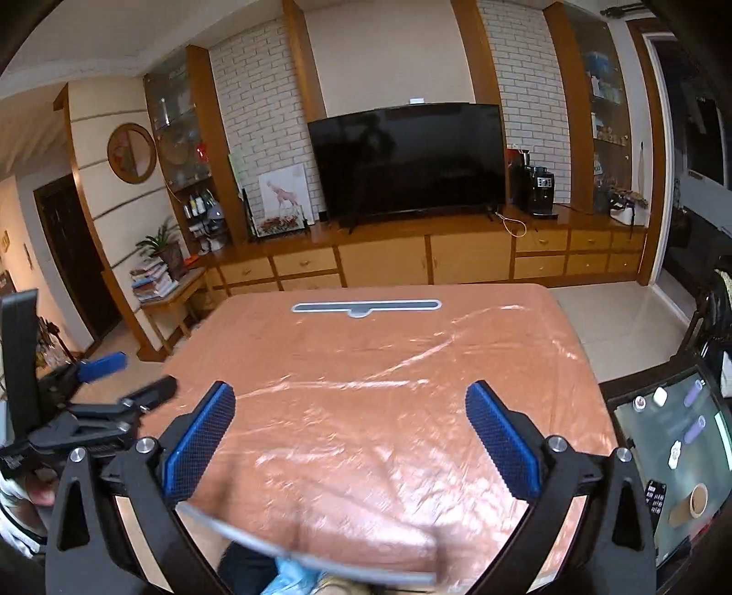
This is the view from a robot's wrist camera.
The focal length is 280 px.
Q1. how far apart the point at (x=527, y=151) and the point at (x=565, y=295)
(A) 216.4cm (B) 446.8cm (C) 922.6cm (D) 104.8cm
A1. D

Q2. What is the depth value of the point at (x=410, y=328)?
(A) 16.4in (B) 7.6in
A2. A

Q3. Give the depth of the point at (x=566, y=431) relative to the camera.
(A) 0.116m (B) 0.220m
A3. B

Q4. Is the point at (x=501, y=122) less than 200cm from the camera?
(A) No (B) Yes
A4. B

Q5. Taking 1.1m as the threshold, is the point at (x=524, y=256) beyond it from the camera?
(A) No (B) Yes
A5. B

